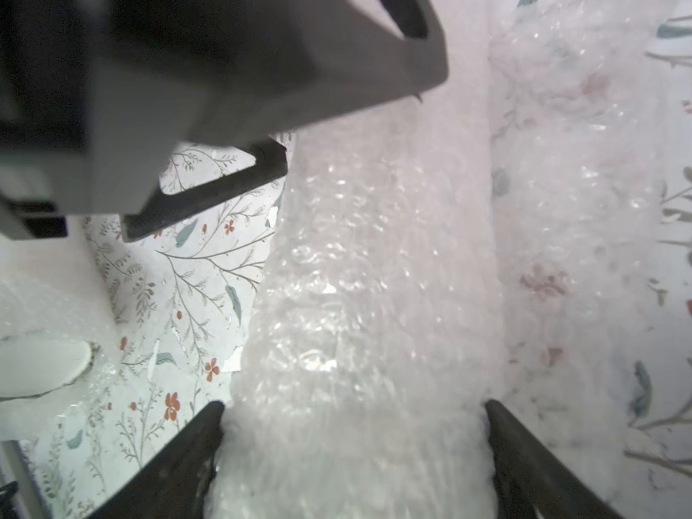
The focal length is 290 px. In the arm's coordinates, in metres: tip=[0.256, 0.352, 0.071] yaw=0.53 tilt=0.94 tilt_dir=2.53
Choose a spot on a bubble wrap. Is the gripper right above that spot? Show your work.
Bubble wrap: at (578, 96)
Where the gripper would land: (412, 404)
Error right in the picture ≈ 0.094 m
Error up in the picture ≈ 0.133 m
Picture right, in the arm's axes = (cos(yaw), sin(yaw)) = (cos(0.53), sin(0.53)) = (0.863, 0.506)
Picture up, in the arm's axes = (-sin(yaw), cos(yaw)) = (-0.506, 0.863)
Move = error right × picture right + error up × picture up = 0.094 × (0.863, 0.506) + 0.133 × (-0.506, 0.863) = (0.014, 0.162) m
Target = tip + move = (0.256, 0.352) + (0.014, 0.162) = (0.270, 0.514) m
Length of the move = √(0.014² + 0.162²) = 0.163 m
Lined up (within 0.02 m)? 0.163 ≥ 0.02, so no
